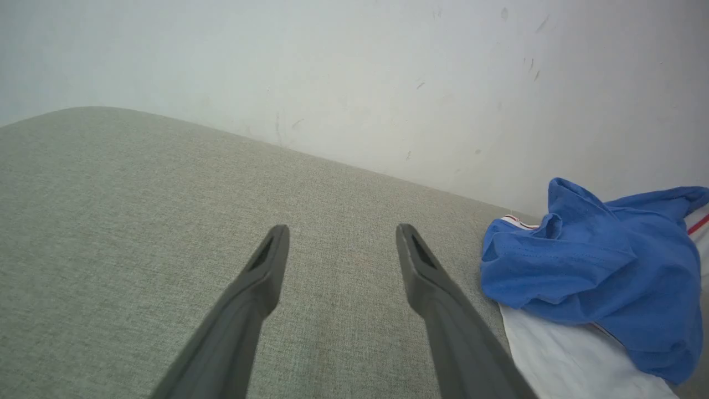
<question>Which sits in front relative to the camera, the spot at [611, 303] or the spot at [173, 70]?</question>
<answer>spot at [611, 303]</answer>
<question>By what amount is the spot at [367, 106] deeper than the spot at [68, 308] in cm?</question>
<answer>35</answer>
<question>Of the two, the spot at [612, 341] and the spot at [48, 83], which is closest to the camera?</question>
<answer>spot at [612, 341]</answer>
<question>distance the spot at [367, 106] and the spot at [48, 83]
Use cm.</question>
<answer>64</answer>
<question>If I'm looking through this camera, how far away is the spot at [627, 190] in cm?</question>
<answer>54</answer>
<question>how far away is the spot at [627, 190] from the spot at [173, 70]
Use cm.</question>
<answer>92</answer>
<question>For the log: distance between the spot at [611, 303] and the spot at [612, 341] in cm?</question>
<answer>5</answer>
